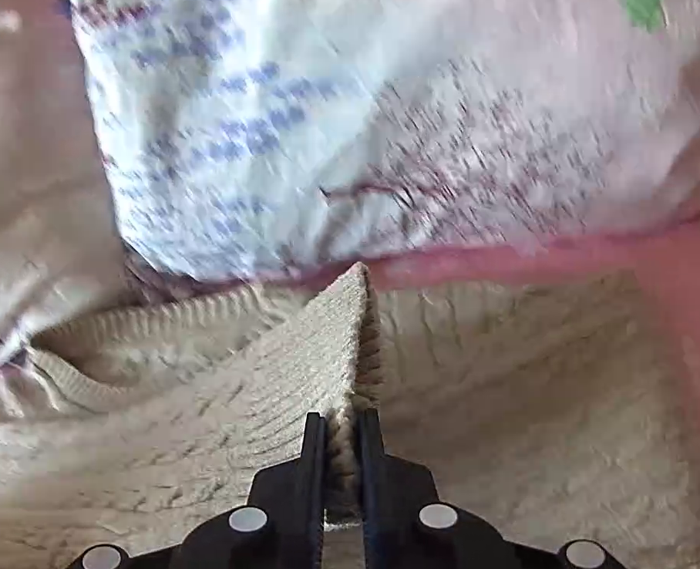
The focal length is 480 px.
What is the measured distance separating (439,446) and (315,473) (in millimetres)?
91

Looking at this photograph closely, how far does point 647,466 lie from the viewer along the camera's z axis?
0.419 ft

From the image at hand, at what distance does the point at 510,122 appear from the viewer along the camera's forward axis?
0.627 feet

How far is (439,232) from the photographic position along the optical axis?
0.24 m

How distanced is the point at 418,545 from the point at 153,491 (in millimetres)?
166

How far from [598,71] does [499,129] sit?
54 millimetres

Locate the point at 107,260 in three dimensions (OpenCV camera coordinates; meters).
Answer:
(-0.161, -0.017, 0.286)

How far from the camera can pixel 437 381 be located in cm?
19.5

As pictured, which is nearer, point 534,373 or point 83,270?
point 534,373

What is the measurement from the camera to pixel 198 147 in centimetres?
22.8

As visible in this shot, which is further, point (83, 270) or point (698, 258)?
point (83, 270)

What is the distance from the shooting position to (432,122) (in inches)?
7.85

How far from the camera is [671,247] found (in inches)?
8.54

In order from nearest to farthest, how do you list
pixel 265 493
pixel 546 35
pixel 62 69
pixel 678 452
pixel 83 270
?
pixel 265 493 → pixel 678 452 → pixel 546 35 → pixel 62 69 → pixel 83 270

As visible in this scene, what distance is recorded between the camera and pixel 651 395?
5.65 inches

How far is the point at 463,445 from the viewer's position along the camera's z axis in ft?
0.54

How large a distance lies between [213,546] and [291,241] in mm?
193

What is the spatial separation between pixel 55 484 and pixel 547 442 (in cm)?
25.3

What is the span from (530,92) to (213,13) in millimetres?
151

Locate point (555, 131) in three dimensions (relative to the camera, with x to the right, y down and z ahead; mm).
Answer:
(91, -68, 189)

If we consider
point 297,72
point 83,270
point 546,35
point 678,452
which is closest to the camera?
point 678,452

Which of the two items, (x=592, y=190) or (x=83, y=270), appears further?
(x=83, y=270)

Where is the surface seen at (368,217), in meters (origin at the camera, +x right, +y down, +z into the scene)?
(0.009, -0.034, 0.235)
